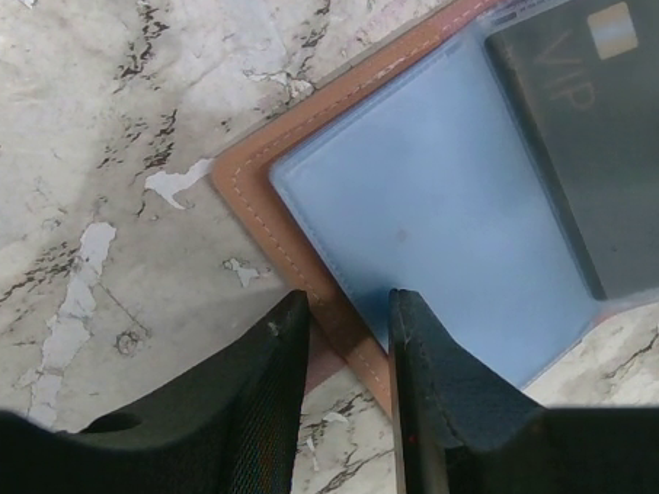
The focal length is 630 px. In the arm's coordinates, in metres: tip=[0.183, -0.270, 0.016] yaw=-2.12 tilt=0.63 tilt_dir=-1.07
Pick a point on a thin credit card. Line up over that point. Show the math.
Thin credit card: pixel (637, 64)
Going straight down, the gripper lands at: (346, 299)
Offset right in the picture: about 0.072 m
Offset up in the picture: about 0.053 m
Picture right, in the arm's axes = (cos(yaw), sin(yaw)) = (cos(-2.12), sin(-2.12)) = (-0.522, -0.853)
Picture up, in the arm's axes = (-sin(yaw), cos(yaw)) = (0.853, -0.522)
Move = offset right * picture right + offset up * picture up = 0.072 * (-0.522, -0.853) + 0.053 * (0.853, -0.522) = (0.008, -0.089) m
Goal = tip + move = (0.183, -0.270) + (0.008, -0.089) = (0.191, -0.359) m
Length of the move = sqrt(0.008^2 + (-0.089)^2) = 0.089 m
Already lined up (within 0.02 m)? 0.089 >= 0.02, so no
